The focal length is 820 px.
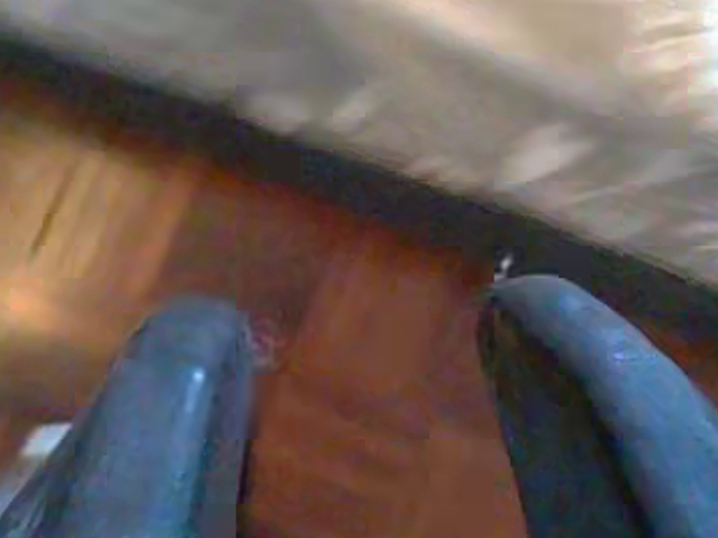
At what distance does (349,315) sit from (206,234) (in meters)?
0.133

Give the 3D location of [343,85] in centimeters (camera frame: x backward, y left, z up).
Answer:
(-36.7, 0.7, 8.3)

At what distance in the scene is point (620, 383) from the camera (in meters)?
0.069

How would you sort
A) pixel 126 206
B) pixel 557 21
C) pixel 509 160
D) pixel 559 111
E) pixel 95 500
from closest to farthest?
1. pixel 95 500
2. pixel 557 21
3. pixel 559 111
4. pixel 509 160
5. pixel 126 206

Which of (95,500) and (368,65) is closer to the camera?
(95,500)

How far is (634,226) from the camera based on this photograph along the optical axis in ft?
1.328

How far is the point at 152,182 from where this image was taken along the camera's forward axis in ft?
2.172

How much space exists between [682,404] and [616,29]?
229 mm

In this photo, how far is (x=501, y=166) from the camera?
393 millimetres

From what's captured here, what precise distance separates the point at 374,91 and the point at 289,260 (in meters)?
0.319

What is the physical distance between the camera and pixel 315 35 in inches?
12.85

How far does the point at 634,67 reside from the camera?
277 millimetres

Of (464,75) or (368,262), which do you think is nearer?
(464,75)

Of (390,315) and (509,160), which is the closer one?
(509,160)

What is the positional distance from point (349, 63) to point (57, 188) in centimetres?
40.4

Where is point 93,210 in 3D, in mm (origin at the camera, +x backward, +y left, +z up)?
(-664, 216, 48)

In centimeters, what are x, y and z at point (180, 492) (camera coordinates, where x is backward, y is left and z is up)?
(-6.2, 1.4, -1.7)

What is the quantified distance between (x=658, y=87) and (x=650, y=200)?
0.330 ft

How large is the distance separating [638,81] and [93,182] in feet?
1.616

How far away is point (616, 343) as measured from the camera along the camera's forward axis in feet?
0.245

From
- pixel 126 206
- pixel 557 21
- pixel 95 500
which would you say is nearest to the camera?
pixel 95 500

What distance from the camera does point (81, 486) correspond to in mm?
62

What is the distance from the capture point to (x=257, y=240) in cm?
66.3
